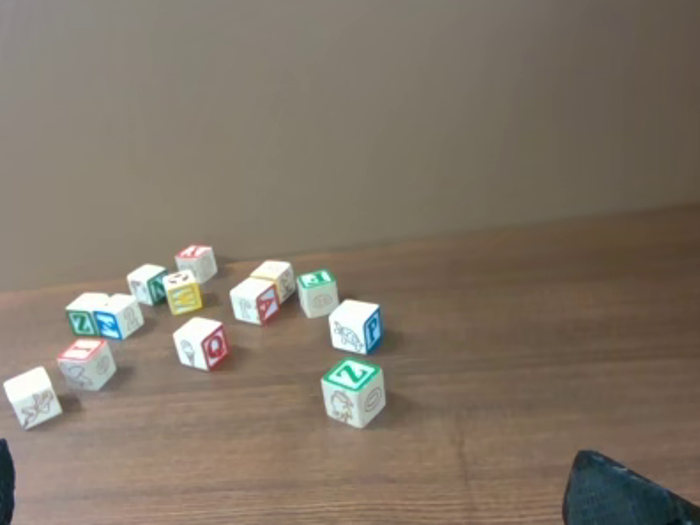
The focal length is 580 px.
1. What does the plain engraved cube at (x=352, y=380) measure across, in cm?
Probably around 4 centimetres.
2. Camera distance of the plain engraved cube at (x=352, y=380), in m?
0.37 metres.
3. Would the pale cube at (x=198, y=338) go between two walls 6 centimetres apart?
yes
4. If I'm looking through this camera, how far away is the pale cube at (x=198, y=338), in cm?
The pale cube at (x=198, y=338) sits about 46 centimetres away.
